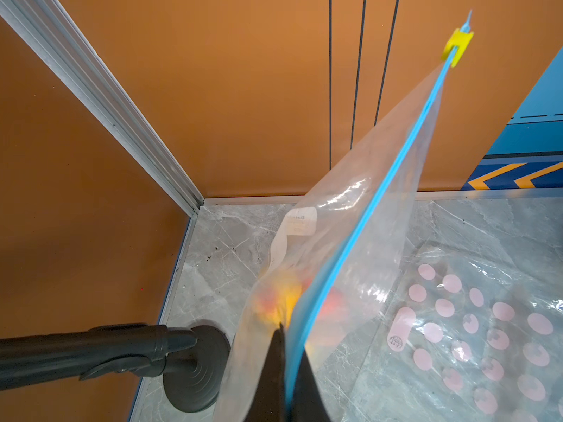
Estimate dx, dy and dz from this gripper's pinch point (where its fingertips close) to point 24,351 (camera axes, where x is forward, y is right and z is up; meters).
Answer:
(0.093, -0.201, -0.052)

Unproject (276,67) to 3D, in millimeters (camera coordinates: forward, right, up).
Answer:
(322, -7, 185)

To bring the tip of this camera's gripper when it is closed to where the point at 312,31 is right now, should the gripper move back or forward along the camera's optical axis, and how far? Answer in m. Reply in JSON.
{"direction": "forward", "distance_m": 0.186}

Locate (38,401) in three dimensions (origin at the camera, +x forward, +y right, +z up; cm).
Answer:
(28.6, -28.1, -20.6)

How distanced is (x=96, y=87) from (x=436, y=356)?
62.1cm

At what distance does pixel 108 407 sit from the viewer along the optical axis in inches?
14.36

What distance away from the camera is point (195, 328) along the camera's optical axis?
16.72 inches

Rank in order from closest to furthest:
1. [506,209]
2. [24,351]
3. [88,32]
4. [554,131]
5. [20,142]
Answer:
[24,351], [20,142], [88,32], [554,131], [506,209]

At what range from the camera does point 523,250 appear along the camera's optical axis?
0.397 m

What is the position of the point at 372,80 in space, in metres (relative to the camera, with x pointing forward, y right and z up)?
(0.325, 0.128, 0.172)

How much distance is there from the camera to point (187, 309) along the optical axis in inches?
18.04

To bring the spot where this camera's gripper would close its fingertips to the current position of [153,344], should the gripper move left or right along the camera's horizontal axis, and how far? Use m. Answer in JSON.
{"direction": "left", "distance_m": 0.133}

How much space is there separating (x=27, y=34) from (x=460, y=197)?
702mm

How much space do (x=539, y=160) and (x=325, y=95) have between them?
0.416 m

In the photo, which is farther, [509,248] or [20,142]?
[509,248]

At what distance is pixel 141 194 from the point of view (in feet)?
1.482

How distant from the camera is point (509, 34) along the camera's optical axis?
266mm

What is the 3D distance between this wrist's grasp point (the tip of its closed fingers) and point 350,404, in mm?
340

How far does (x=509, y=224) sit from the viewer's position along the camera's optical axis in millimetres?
423

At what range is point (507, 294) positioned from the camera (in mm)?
369

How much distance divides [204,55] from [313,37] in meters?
0.145

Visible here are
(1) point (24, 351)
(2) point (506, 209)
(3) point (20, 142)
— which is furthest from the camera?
(2) point (506, 209)

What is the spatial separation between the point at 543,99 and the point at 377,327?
0.398 m

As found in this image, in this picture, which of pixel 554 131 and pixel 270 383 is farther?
pixel 554 131

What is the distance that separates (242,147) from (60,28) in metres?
0.270

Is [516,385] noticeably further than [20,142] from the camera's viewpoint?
Yes

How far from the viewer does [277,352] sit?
0.079 meters
